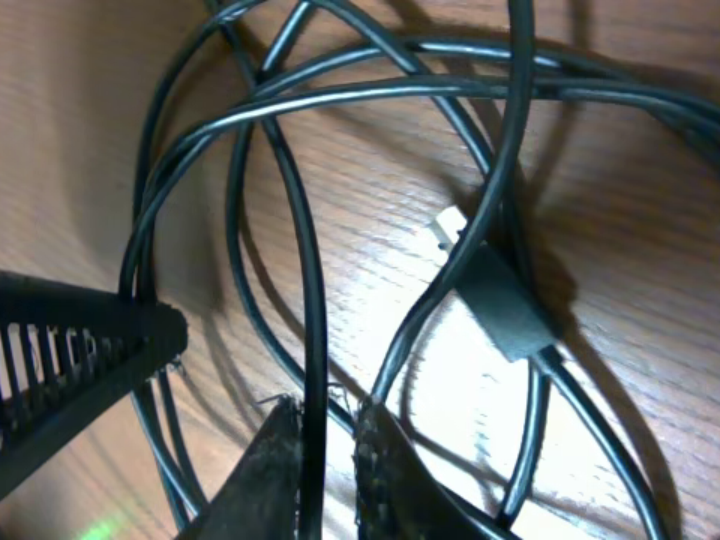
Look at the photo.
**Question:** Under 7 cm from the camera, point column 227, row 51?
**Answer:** no

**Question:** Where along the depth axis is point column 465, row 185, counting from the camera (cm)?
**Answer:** Looks like 12.9 cm.

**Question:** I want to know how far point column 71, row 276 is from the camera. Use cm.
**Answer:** Close to 22.0 cm.

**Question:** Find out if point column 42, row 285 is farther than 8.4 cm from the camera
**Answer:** yes

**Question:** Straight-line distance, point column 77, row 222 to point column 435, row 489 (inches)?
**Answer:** Close to 8.1 in.

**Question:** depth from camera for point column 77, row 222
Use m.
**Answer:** I'd estimate 0.209 m.

